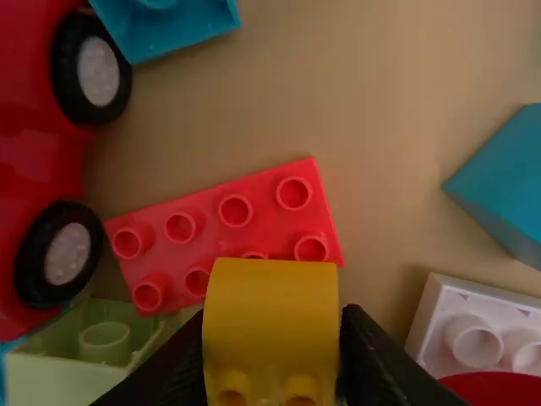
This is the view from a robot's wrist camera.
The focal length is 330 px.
Q: How much distance lies between the spot at (399, 260) and the red brick near (234, 210), point to point?
A: 5.2 cm
Q: State how much farther from the camera the spot at (399, 260) is than the yellow block near (271, 317).
A: 2.3 cm
Q: How far apart, point to point, are the spot at (416, 325) and the yellow block near (271, 317)?
A: 4.7 cm
Q: Compute the depth of the red brick near (234, 210) in camera coordinates.
A: 9.0 cm
Q: Between the spot at (101, 171) and the spot at (407, 243), what's the distance?
A: 9.9 cm
